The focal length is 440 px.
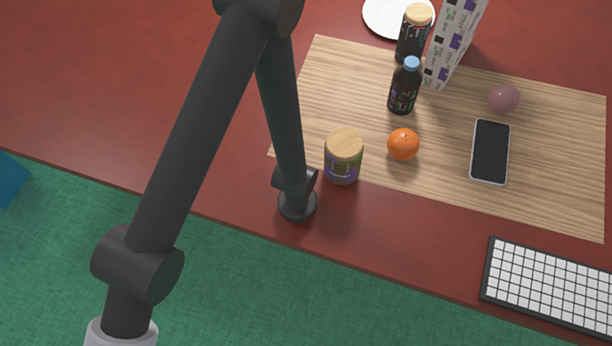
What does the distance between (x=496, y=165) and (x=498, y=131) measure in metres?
0.086

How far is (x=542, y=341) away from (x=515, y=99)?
3.075 feet

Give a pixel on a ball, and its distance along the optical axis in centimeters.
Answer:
[504,98], 95.7 centimeters

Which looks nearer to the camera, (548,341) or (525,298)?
(525,298)

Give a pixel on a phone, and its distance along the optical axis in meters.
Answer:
(490, 152), 0.955 meters

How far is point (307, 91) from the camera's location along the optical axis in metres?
1.051

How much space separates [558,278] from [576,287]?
3.4cm

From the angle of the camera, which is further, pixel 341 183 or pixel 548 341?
pixel 548 341

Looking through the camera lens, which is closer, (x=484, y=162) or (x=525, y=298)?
(x=525, y=298)

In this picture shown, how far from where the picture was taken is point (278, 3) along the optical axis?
0.377m

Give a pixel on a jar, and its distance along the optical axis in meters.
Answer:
(413, 31), 0.967 meters

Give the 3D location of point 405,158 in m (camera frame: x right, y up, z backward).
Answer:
(0.209, 0.029, -0.929)

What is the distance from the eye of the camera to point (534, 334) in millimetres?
1477

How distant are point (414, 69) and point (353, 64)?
0.222 meters

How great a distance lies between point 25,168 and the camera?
1.815 m

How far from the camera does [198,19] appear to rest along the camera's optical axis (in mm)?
1167

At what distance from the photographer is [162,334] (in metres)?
1.509

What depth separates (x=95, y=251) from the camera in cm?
42.7

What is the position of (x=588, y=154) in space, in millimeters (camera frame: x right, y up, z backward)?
(607, 40, -956)

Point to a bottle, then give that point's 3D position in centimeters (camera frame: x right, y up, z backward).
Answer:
(405, 87), at (20.6, 17.7, -92.2)

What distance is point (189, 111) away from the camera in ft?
1.333
